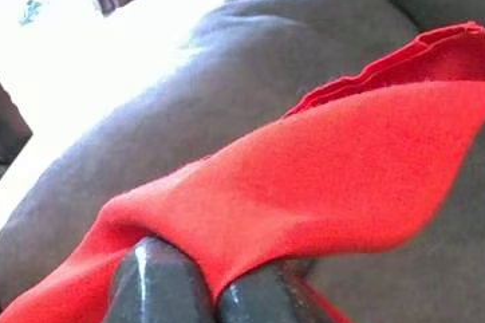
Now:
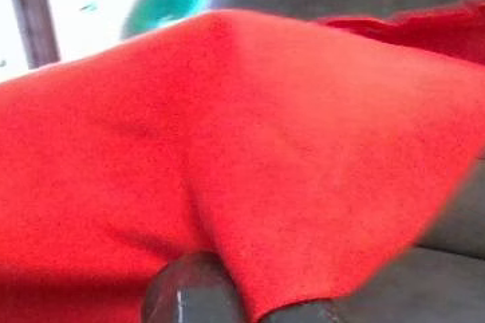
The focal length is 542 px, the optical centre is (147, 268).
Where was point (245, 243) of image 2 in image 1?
moved
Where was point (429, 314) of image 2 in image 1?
out of view
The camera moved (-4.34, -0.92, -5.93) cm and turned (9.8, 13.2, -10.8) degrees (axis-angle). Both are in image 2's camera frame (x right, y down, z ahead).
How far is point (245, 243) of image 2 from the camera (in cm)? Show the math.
In image 1: it moved, so can't triangulate
Depth by eye ≈ 7.7 cm
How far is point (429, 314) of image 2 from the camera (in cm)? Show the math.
In image 1: out of view, so can't triangulate
Depth by eye ≈ 56.0 cm
